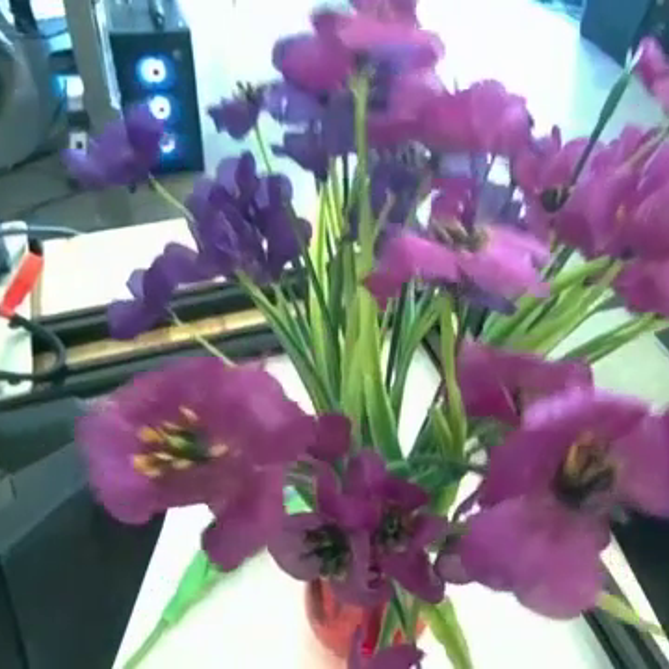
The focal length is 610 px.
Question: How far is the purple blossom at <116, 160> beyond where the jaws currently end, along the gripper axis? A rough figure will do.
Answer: 0.08 m

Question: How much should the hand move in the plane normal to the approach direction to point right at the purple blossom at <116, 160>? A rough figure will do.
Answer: left: 0.07 m, up: 0.04 m

